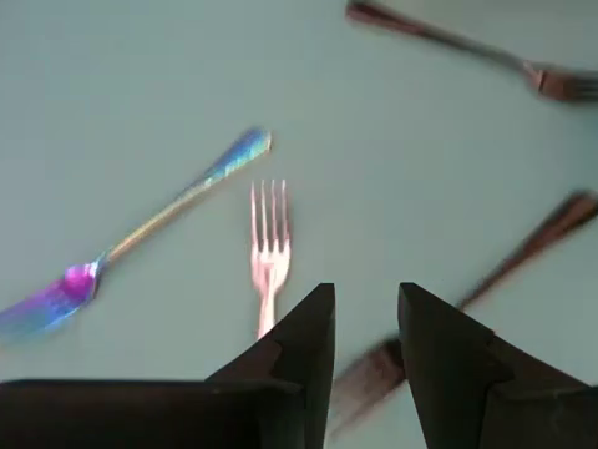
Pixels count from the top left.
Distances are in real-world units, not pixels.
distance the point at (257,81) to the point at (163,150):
3 inches.
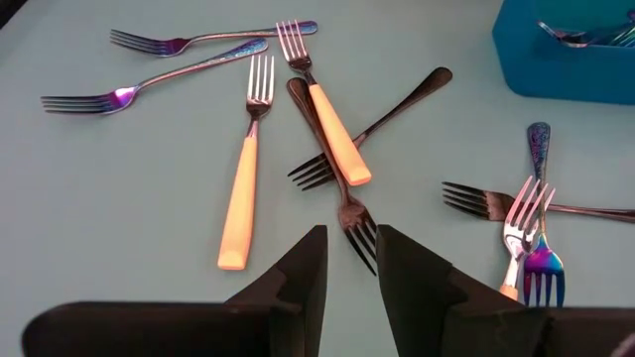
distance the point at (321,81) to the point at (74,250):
10 inches.
